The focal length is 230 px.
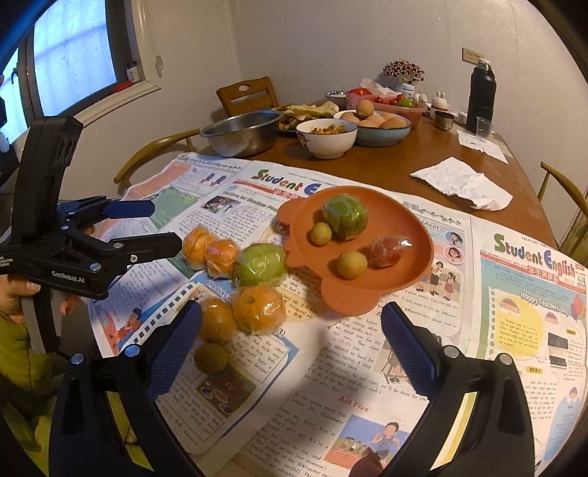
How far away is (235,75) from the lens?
3.721 feet

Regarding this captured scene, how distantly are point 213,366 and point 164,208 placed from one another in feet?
0.985

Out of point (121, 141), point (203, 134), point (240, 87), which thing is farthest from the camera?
point (240, 87)

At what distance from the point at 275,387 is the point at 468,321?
176mm

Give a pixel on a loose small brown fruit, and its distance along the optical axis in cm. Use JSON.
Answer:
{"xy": [210, 358], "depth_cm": 14.1}

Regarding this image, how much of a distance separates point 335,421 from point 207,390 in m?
0.099

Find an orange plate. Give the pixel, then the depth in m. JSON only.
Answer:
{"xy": [404, 220], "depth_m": 0.226}

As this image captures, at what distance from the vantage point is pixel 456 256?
0.663 ft

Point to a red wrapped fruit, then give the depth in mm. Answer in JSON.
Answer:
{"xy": [386, 251], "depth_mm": 186}

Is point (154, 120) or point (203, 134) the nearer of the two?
point (203, 134)

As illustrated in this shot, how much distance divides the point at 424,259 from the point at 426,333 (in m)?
0.125

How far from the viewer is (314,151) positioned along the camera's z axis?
0.377 m

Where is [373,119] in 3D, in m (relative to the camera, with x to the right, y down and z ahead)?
(0.185, -0.274, 0.426)

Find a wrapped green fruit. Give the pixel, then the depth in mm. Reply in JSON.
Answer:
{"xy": [344, 217], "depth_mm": 214}

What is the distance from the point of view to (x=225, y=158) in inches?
17.59

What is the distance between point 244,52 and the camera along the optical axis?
1.036 m

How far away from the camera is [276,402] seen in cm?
13.2

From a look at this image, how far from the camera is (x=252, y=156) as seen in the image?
44.8 centimetres

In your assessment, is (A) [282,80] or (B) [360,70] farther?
(A) [282,80]

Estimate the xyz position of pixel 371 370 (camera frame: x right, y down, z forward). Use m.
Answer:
(0.060, 0.096, 0.141)

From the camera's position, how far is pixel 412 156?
0.385 meters
